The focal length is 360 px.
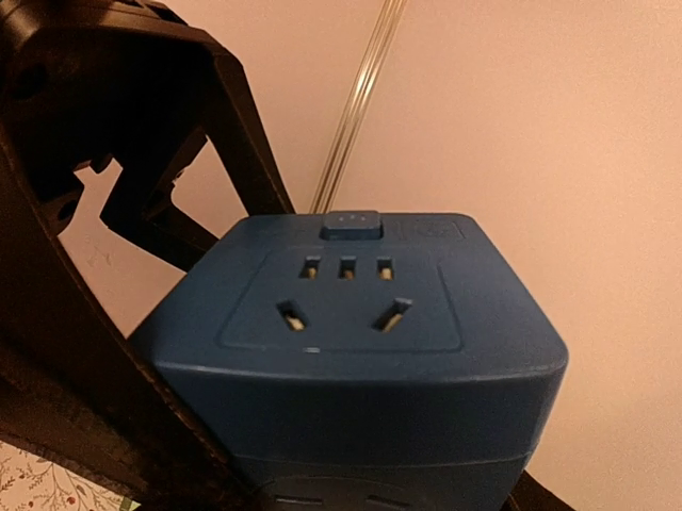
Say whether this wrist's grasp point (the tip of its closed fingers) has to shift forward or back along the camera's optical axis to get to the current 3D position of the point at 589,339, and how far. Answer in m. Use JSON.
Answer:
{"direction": "forward", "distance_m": 0.376}

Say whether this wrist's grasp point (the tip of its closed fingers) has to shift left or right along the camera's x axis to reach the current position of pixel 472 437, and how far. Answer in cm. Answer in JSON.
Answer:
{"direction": "right", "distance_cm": 1.6}

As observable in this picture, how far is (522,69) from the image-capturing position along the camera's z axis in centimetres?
51.4

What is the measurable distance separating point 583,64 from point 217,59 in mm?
616

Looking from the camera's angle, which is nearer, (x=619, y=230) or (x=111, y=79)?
(x=111, y=79)

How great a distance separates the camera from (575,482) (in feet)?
1.510

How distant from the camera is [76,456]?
0.132 feet

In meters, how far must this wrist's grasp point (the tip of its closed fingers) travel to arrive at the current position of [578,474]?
0.644

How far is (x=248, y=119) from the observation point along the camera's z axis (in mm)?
88

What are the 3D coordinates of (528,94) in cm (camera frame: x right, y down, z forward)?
(31.0, -26.7, 51.5)

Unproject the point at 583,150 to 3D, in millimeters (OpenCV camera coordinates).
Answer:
(376, -161, 466)

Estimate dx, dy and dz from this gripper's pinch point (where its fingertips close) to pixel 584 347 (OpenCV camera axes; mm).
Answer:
(381, 96, 381)

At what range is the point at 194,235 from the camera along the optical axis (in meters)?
0.114

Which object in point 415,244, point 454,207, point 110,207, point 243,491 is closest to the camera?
point 243,491

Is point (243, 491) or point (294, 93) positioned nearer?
point (243, 491)

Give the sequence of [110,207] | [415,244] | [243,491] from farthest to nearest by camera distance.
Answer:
1. [110,207]
2. [415,244]
3. [243,491]

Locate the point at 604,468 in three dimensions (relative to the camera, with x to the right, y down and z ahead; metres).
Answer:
(0.448, 0.368, 0.431)

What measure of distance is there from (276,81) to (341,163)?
0.778ft

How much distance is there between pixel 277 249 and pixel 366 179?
67.7cm

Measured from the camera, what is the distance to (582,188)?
0.473 meters

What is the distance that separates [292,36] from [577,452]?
874 millimetres

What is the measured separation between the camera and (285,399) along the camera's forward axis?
41 mm

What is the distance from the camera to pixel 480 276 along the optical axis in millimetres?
59

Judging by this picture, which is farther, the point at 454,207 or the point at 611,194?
the point at 454,207

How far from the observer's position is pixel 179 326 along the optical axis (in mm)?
51

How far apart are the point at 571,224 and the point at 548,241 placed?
4.8cm

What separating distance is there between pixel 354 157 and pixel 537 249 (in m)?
0.413
